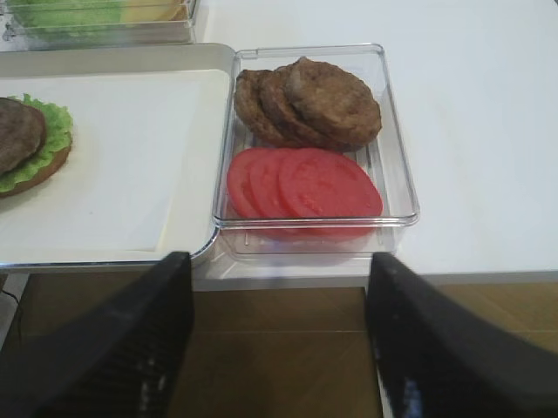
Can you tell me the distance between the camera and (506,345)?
0.07 m

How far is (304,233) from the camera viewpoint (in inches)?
11.39

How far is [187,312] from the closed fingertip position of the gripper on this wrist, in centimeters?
3.0

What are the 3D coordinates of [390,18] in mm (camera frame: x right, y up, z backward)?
(127, 207, -501)

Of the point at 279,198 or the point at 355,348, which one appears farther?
the point at 355,348

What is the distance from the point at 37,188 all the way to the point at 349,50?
0.29 m

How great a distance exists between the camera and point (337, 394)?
1.04 m

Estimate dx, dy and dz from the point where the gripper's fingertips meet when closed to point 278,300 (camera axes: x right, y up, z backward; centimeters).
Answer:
(-0.8, -26.8, -107.2)

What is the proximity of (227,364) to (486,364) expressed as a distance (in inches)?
44.32

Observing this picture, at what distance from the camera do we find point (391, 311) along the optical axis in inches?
4.22

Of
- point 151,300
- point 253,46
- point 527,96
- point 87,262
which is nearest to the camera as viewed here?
point 151,300

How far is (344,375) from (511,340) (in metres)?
1.08

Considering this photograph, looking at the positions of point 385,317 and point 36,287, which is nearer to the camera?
point 385,317

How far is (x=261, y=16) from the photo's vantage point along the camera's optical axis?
1.683 feet

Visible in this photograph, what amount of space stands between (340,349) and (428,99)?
2.779 ft

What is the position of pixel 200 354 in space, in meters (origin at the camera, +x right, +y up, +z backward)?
(-0.210, -0.416, -1.118)

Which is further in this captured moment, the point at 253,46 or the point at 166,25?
the point at 253,46

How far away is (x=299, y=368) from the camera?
107.9cm

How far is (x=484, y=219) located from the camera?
1.064 ft

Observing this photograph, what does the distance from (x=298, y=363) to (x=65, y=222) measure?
0.88 meters

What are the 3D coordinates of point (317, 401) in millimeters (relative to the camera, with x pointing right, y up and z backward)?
(88, -497, -1032)

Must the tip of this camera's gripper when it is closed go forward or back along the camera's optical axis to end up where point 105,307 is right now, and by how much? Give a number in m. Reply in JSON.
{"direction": "back", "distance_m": 0.037}

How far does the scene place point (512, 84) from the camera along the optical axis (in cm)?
41.8

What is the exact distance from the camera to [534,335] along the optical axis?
1.07 m

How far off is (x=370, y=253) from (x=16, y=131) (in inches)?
11.43

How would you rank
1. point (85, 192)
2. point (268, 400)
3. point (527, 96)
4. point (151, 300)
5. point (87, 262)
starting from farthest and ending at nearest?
1. point (268, 400)
2. point (527, 96)
3. point (85, 192)
4. point (87, 262)
5. point (151, 300)

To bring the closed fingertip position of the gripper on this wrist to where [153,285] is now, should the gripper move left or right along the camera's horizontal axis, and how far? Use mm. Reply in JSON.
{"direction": "left", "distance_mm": 29}
